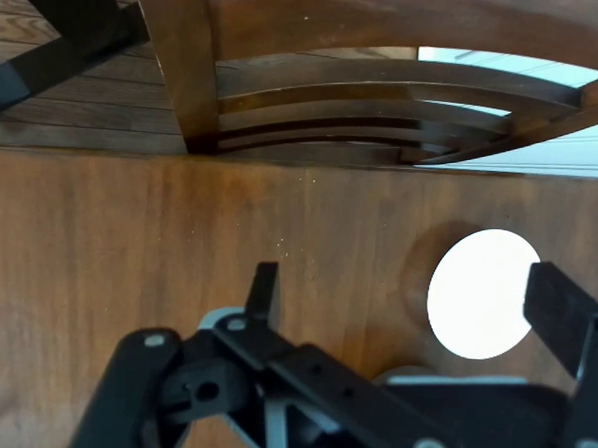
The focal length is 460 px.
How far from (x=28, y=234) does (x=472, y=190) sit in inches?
16.38

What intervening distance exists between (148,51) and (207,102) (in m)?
0.839

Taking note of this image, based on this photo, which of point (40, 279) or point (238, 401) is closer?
point (238, 401)

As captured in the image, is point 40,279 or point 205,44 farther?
point 40,279

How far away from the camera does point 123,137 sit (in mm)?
1066

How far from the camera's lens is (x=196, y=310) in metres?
0.428

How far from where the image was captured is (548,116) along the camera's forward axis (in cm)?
41.2

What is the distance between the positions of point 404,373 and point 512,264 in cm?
16.4

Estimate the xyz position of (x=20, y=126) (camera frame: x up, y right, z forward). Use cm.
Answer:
(21.2, -60.1, 101.7)

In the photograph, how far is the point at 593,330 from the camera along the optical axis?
0.390ft

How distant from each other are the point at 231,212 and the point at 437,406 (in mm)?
348

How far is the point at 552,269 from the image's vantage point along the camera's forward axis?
144 mm

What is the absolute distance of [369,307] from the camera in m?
0.469

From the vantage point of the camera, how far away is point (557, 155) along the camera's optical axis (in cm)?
67.3

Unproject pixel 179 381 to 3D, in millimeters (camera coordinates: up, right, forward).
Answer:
(-37, -28, 107)

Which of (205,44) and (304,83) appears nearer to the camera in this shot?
(205,44)

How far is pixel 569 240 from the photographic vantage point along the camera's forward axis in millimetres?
509

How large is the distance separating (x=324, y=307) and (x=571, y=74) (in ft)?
1.009

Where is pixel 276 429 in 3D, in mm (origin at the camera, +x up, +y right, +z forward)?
(-44, -5, 98)

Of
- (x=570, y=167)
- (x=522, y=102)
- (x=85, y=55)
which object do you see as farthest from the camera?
(x=85, y=55)

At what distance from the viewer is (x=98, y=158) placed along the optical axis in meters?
0.391

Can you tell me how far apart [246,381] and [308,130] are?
35.8 cm

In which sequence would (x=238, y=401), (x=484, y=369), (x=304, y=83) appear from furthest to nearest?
(x=484, y=369) → (x=304, y=83) → (x=238, y=401)
